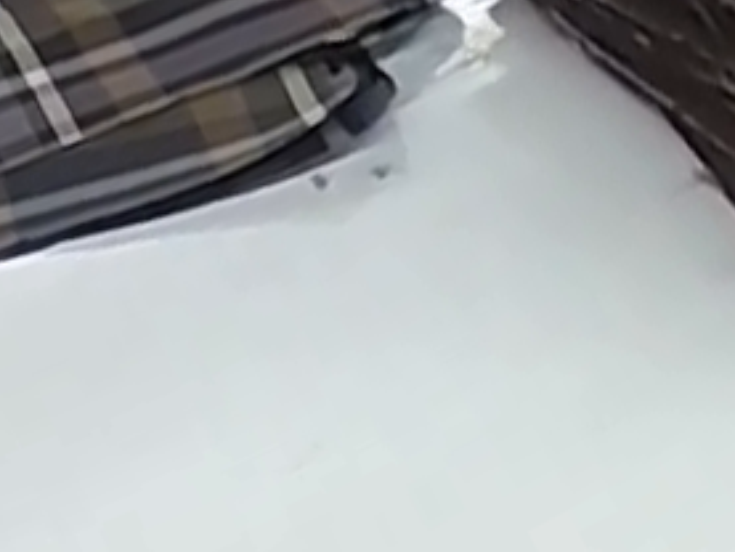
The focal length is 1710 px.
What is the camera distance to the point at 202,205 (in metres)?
0.44

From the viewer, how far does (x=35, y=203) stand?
17.48 inches

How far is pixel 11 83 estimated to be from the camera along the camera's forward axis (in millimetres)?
467

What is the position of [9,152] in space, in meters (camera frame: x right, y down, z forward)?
(-0.096, -0.033, 0.453)

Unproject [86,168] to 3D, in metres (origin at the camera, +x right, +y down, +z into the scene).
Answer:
(-0.075, -0.029, 0.452)

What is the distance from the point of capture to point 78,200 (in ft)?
1.46

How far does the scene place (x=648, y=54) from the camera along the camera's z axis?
1.469 ft

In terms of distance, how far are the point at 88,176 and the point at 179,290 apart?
5.4 cm

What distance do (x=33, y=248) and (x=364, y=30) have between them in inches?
4.58

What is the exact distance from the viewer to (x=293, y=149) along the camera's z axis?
0.45 m

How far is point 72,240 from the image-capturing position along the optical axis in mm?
437

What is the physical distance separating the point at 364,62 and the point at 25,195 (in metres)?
0.10

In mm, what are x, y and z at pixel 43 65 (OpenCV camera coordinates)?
(-91, -60, 476)

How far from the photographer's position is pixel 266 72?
47.7 cm

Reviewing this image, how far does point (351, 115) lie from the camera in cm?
45.5
